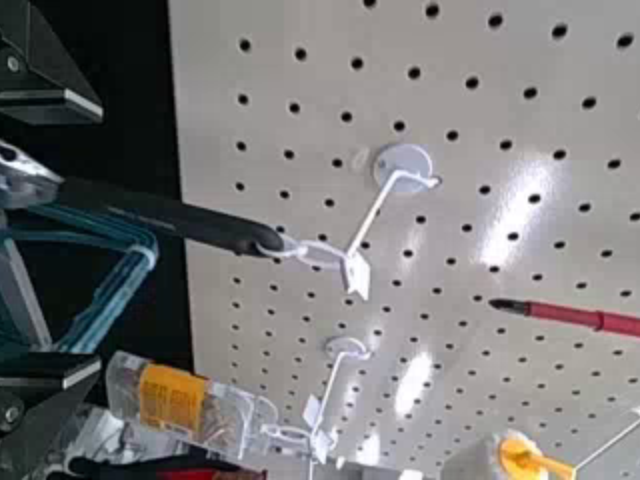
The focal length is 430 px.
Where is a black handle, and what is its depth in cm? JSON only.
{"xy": [211, 227], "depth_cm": 21.2}
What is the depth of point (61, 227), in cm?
28.9
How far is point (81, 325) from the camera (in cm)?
21.7
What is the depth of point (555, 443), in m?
0.41
